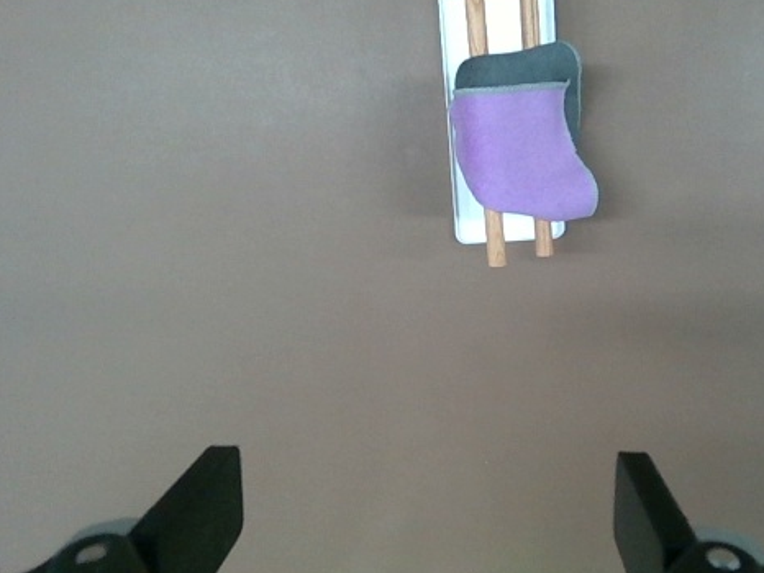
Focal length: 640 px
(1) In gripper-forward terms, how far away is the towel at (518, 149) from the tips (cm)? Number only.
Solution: 33.6
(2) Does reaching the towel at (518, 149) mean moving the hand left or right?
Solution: right
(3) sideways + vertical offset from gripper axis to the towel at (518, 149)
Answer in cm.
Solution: right by 4.7, up by 10.9
